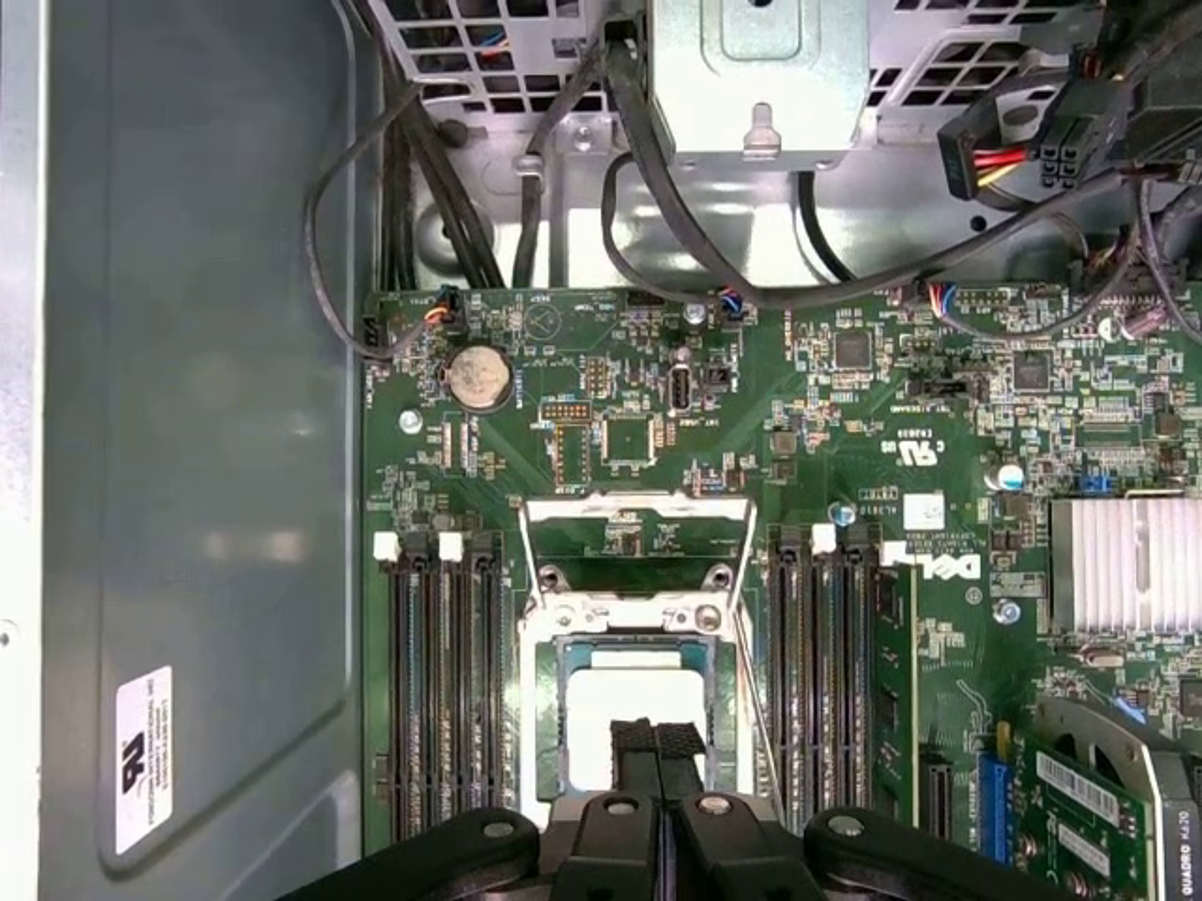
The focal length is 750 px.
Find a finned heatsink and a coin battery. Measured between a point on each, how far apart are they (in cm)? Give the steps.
Finned heatsink: pixel (1125, 565), depth ~ 23.0 cm
Coin battery: pixel (479, 376), depth ~ 24.1 cm
Difference across the image ~ 21.3 cm
Depth difference = 24.1 - 23.0 = 1.1 cm
Total distance = sqrt(difference across the image**2 + depth difference**2) = sqrt(21.3**2 + 1.1**2) = 21.3 cm
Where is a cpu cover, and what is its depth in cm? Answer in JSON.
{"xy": [637, 503], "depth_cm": 24.3}
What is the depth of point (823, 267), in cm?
25.7
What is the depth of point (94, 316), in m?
0.119
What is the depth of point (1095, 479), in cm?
23.4
